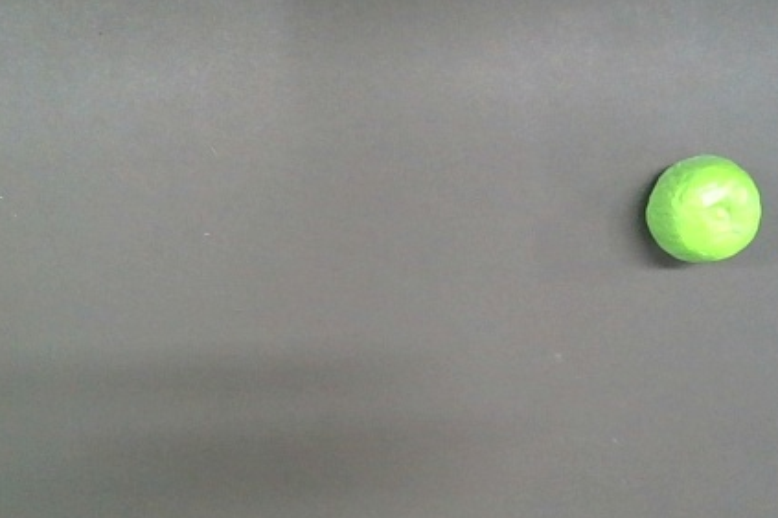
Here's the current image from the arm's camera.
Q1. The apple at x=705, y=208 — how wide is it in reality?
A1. 3.0 in

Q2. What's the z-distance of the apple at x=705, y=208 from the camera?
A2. 18.5 in

